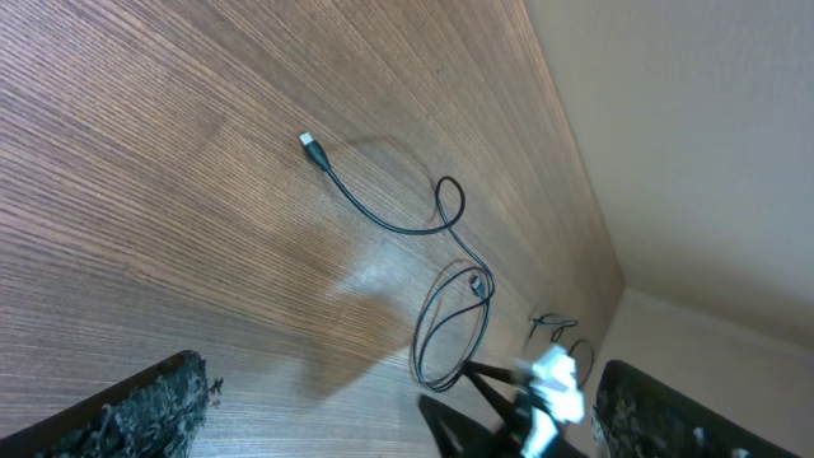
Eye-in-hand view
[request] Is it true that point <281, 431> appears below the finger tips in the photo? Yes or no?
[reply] Yes.
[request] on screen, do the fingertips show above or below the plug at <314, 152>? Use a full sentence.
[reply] In the image, the fingertips are below the plug at <314, 152>.
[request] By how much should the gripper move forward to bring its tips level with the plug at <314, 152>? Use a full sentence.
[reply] Along the gripper's pointing direction, the plug at <314, 152> lies ahead of the fingertips by 8.0 in.
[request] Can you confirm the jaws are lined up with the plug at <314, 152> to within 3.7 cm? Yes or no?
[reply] no
